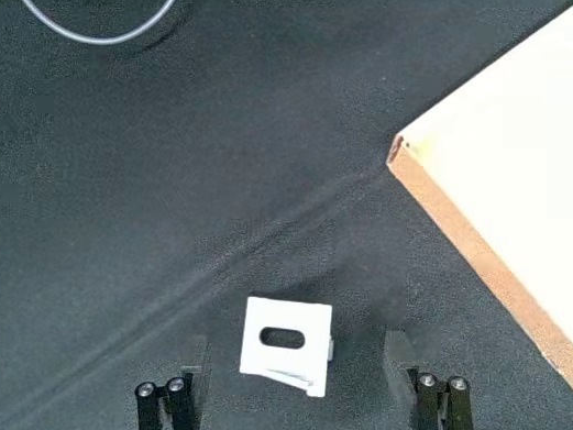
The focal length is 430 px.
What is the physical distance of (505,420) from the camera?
0.20 meters

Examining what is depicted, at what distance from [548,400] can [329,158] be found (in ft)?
0.49

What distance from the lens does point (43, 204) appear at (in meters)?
0.23

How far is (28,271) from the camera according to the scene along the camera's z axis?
227mm

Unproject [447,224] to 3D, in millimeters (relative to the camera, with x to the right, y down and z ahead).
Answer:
(75, 5, 207)

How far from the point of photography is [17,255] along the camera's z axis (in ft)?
0.75

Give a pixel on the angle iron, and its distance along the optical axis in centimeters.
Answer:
[286,344], 21.1 centimeters

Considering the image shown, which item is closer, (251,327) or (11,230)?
(251,327)

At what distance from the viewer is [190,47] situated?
247mm

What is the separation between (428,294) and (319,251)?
56 mm

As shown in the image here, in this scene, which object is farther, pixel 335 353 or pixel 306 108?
pixel 306 108

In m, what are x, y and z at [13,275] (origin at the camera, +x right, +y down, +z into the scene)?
(-0.148, 0.033, 0.227)

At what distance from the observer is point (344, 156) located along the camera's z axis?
229 millimetres

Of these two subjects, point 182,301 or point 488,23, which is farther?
point 488,23

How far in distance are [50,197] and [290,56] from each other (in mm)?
157

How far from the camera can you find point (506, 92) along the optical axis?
229 mm

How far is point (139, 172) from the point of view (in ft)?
0.77

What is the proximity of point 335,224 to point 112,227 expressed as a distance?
11.9 centimetres
